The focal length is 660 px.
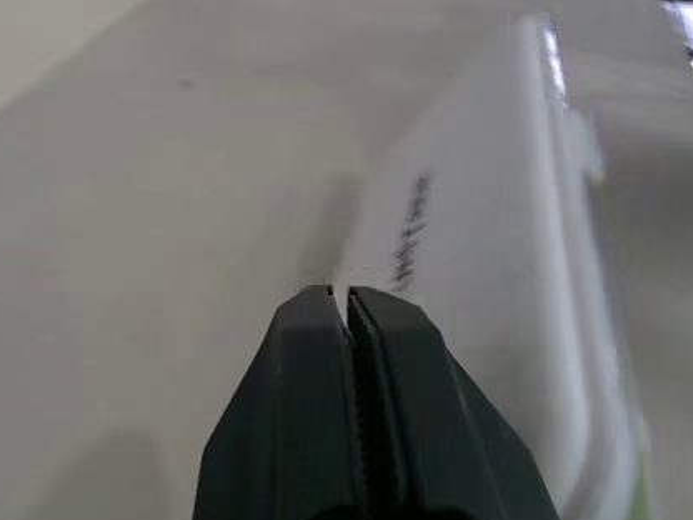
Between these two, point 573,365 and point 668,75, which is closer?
point 573,365

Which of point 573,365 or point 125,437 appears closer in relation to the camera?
point 573,365

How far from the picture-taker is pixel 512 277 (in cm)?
12.2

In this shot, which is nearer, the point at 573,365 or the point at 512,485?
the point at 512,485

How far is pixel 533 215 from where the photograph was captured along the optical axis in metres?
0.130

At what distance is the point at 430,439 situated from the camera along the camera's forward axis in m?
0.065

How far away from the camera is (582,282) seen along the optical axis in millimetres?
116

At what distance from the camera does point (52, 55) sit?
1.206 ft

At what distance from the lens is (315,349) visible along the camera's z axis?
0.245ft

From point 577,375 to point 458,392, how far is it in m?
0.034

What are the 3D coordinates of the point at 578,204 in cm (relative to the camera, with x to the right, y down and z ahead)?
(4.8, -1.1, 13.9)

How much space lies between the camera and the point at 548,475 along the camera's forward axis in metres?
0.089

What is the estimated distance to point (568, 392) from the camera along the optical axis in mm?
96

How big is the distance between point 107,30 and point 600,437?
40.1cm

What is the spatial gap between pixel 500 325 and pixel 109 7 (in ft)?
1.367

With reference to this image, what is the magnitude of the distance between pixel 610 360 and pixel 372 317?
0.146ft

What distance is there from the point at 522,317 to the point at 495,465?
50mm

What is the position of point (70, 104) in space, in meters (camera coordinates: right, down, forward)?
(-0.141, -0.080, 0.326)

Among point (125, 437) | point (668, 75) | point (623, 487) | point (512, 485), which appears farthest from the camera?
point (668, 75)

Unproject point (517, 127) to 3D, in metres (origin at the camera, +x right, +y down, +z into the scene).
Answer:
(0.041, -0.032, 0.163)

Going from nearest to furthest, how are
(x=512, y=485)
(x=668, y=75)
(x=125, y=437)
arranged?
(x=512, y=485) → (x=125, y=437) → (x=668, y=75)

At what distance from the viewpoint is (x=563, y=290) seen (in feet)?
0.367
